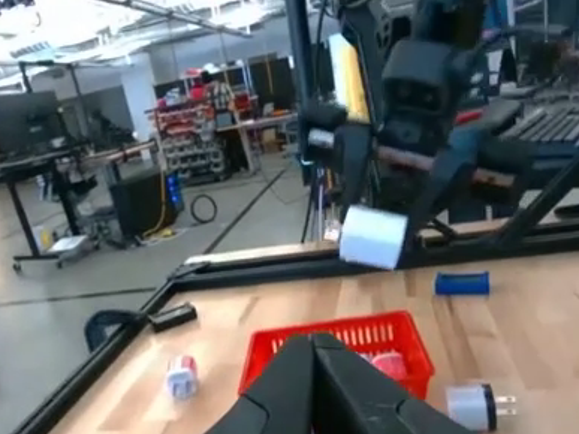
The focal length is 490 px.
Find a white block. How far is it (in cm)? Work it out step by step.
Location: (373, 226)
Endpoints: (341, 231), (401, 244)
Apparent size = sqrt((401 - 341)**2 + (244 - 231)**2) = 61 px
Real size ~ 4.5 cm
Distance = focal length * real size / apparent size = 490 * 4.5 / 61 = 36.1 cm
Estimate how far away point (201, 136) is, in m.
5.257
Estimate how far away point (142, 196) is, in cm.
436.5
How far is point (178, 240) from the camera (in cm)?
417.3
